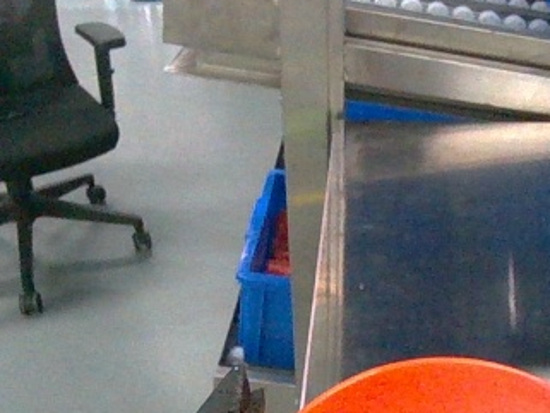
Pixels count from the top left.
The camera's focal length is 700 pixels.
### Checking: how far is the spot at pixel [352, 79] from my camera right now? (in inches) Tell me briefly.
The depth of the spot at pixel [352, 79] is 28.6 inches.

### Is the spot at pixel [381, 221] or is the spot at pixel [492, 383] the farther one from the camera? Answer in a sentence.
Checking the spot at pixel [381, 221] against the spot at pixel [492, 383], the farther from the camera turns out to be the spot at pixel [381, 221].

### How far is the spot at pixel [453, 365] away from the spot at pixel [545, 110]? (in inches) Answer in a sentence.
The distance from the spot at pixel [453, 365] to the spot at pixel [545, 110] is 28.2 inches.

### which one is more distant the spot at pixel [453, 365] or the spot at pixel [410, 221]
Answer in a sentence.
Ranking the spot at pixel [453, 365] and the spot at pixel [410, 221] by depth, the farther comes out as the spot at pixel [410, 221].

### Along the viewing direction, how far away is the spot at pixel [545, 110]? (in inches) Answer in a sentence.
From where the picture was taken, the spot at pixel [545, 110] is about 28.4 inches away.

